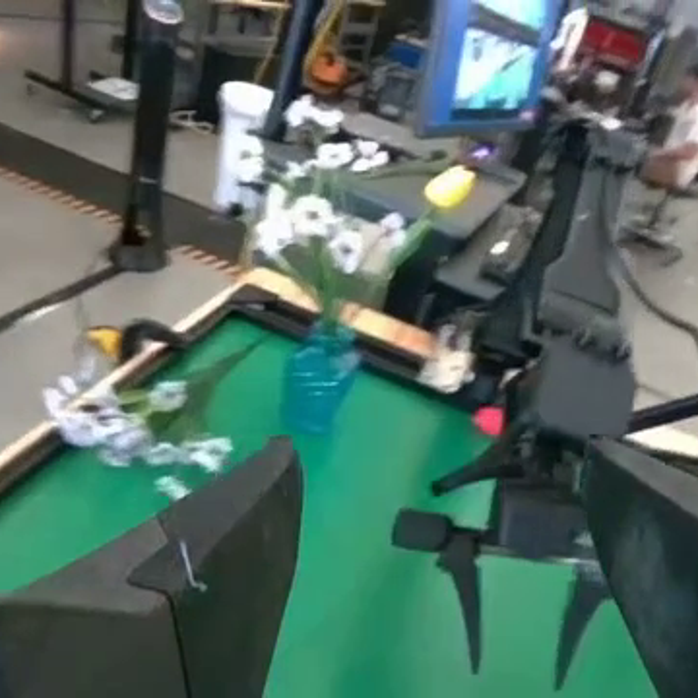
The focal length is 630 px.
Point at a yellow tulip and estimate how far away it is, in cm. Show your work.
Position in the image: (448, 190)
Edges: (429, 203), (474, 173)
Apparent size = sqrt((474 - 429)^2 + (203 - 173)^2) = 54 px
Actual size ≈ 5.3 cm
Distance from the camera = focal length * actual size / apparent size = 630 * 5.3 / 54 = 61.8 cm
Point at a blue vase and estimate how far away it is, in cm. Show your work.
Position in the image: (322, 365)
Edges: (285, 365), (348, 392)
Apparent size = sqrt((348 - 285)^2 + (392 - 365)^2) = 69 px
Actual size ≈ 7.4 cm
Distance from the camera = focal length * actual size / apparent size = 630 * 7.4 / 69 = 67.6 cm
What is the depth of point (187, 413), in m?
0.662
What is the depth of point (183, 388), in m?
0.645
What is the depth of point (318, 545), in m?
0.589
